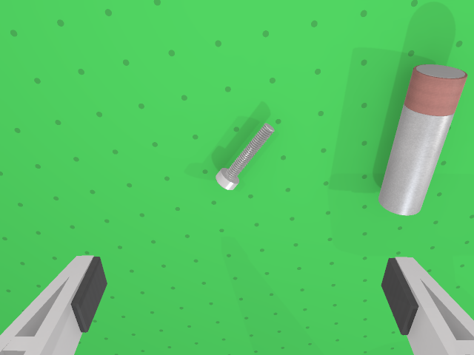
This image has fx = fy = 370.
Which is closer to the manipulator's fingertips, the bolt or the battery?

the bolt

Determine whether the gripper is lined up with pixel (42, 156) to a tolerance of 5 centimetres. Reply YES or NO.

NO

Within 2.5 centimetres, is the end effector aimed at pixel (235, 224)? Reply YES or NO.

NO

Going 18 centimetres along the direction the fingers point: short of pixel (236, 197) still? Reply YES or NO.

NO

